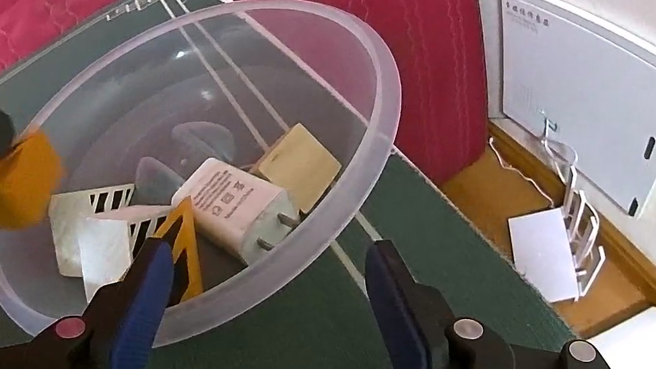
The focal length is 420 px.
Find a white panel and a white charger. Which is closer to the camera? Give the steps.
White panel: pixel (596, 93), depth: about 54.0 cm
White charger: pixel (239, 208), depth: about 15.0 cm
Depths: 15.0 < 54.0
Closer: white charger
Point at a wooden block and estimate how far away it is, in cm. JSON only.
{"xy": [300, 168], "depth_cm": 16.9}
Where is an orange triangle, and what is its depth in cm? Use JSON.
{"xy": [190, 249], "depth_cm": 13.3}
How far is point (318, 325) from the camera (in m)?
0.135
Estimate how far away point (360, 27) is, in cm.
19.8
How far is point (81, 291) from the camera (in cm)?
17.2
